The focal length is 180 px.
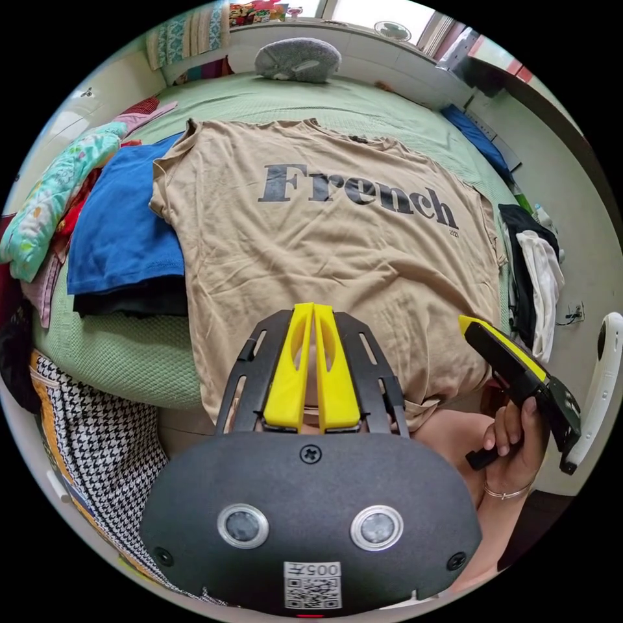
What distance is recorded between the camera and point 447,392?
0.260 metres

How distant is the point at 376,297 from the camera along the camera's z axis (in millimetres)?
230

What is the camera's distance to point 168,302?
169 millimetres

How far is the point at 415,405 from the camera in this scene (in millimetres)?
230

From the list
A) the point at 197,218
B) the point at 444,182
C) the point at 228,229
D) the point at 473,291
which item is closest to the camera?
the point at 197,218

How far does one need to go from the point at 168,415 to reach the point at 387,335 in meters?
0.881

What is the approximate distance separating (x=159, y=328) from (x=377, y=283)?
0.305 metres

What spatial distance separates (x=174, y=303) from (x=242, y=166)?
0.824ft

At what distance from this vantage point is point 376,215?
0.259 metres

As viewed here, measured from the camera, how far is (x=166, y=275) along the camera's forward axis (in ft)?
0.514

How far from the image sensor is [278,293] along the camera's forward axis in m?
0.218

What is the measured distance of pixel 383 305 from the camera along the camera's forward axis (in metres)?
0.230

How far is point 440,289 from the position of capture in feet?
0.804

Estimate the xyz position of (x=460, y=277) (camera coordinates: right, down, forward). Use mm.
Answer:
(260, -66, 258)

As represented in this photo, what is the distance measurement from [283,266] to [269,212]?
9.1cm

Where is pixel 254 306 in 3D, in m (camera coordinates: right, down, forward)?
(-0.072, -0.010, 0.213)

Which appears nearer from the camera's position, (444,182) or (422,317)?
(422,317)

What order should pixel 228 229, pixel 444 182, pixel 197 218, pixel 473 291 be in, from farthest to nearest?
pixel 444 182
pixel 473 291
pixel 228 229
pixel 197 218

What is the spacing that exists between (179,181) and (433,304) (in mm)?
408

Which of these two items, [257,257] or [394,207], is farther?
[394,207]

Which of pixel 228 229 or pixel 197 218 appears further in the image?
pixel 228 229

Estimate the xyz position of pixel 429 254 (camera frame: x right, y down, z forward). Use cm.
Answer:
(19.3, -10.2, 25.9)

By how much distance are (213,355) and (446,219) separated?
461 millimetres
